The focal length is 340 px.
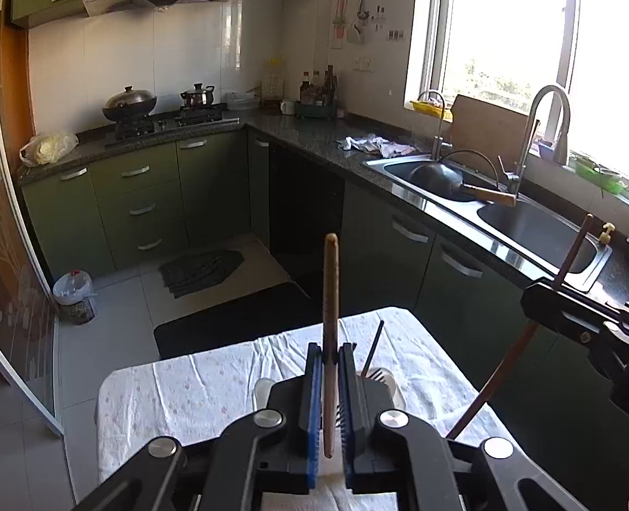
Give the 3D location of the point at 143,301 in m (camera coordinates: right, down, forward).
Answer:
(-0.932, 0.240, 1.649)

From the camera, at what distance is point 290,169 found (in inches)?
55.96

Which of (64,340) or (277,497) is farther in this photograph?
(64,340)

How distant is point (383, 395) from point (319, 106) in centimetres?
187.8

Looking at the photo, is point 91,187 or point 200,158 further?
point 200,158

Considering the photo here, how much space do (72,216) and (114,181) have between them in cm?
29.6

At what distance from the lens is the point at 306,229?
1.456 metres

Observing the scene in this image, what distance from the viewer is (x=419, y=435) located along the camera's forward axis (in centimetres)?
6.9

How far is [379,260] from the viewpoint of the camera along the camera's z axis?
106.6 cm

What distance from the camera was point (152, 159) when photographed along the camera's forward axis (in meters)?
1.520

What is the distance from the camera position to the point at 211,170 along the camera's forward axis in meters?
1.739

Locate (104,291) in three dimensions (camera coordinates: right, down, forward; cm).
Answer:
(-122.9, 19.3, 168.3)

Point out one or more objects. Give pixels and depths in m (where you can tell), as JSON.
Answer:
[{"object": "wooden chopstick", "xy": [330, 308]}, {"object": "sink", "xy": [533, 229], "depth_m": 0.937}, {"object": "white utensil basket", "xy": [388, 378]}, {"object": "flowered tablecloth", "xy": [200, 395], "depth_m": 0.458}]

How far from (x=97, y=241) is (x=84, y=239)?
0.250 feet

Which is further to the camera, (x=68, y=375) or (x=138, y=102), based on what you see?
(x=138, y=102)

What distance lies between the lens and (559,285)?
0.137 m

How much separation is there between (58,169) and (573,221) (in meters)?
2.164

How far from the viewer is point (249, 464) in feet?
0.203
